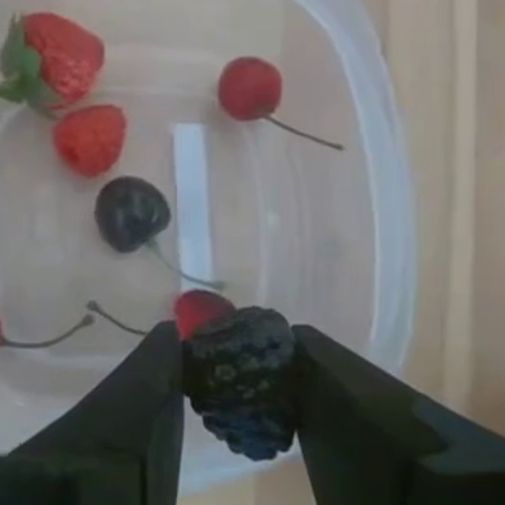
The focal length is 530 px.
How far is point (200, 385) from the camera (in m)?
0.092
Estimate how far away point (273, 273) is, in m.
0.209
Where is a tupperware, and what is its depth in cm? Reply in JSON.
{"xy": [47, 319], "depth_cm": 18.9}
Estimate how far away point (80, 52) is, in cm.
17.5
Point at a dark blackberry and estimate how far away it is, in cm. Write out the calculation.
Location: (244, 382)
Edge pixels: (240, 309), (240, 453)
Apparent span = 453 - 309 = 144 px
Real span ≈ 2.6 cm
Distance = focal length × real span / apparent span = 530 × 2.6 / 144 = 9.6 cm
